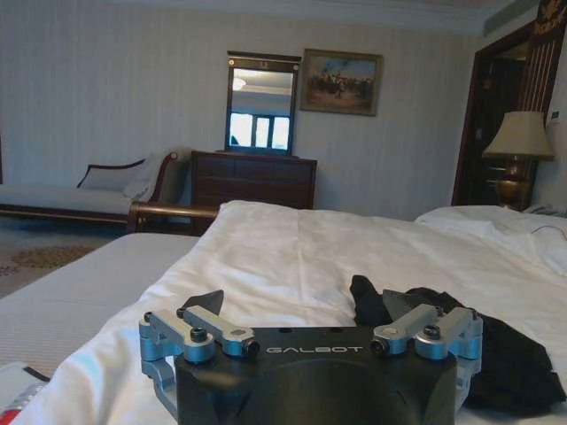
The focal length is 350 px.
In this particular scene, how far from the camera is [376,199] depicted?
378.2 centimetres

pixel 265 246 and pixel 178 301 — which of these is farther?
pixel 265 246

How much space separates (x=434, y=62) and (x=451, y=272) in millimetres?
3395

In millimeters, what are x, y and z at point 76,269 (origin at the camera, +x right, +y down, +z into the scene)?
(-701, 183, 1173)

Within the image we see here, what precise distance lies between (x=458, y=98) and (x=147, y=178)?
3228 mm

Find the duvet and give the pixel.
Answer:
(292, 249)

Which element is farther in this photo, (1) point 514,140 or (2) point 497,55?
(2) point 497,55

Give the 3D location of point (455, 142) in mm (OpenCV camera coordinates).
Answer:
(1831, -783, 3691)

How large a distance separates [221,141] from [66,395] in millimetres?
3488

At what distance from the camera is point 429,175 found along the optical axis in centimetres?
374.5

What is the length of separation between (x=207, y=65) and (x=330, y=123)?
1.39 metres

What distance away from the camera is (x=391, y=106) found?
3634mm

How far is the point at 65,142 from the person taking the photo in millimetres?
3683

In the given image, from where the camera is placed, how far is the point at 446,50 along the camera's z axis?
11.646 feet

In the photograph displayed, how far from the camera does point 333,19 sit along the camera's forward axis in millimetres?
3488

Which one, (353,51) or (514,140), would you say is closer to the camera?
(514,140)

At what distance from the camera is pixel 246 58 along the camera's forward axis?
11.421ft

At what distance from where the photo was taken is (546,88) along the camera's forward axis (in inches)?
98.76
